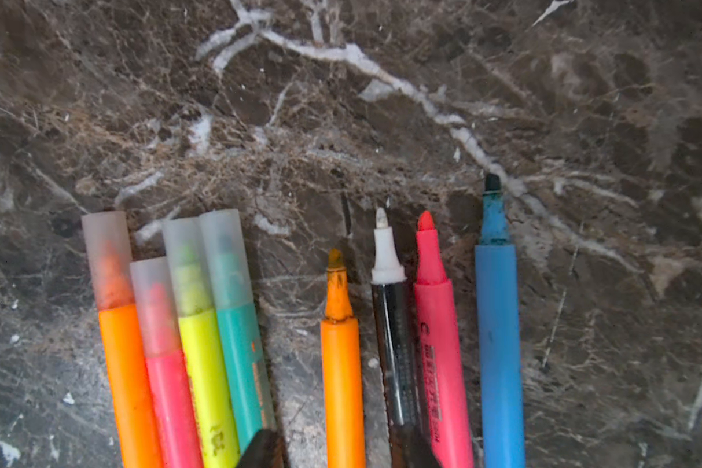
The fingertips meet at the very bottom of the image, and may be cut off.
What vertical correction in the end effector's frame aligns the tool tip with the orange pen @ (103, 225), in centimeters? Up: 2.1cm
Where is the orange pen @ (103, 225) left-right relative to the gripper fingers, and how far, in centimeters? Left: 9.1cm
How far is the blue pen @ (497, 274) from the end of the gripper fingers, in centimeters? 8.7cm
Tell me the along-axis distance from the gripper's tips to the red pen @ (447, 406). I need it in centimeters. 4.2cm
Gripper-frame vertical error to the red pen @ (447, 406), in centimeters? Down: 3.5cm
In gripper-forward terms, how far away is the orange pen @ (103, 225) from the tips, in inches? 2.9in
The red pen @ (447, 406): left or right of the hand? Right
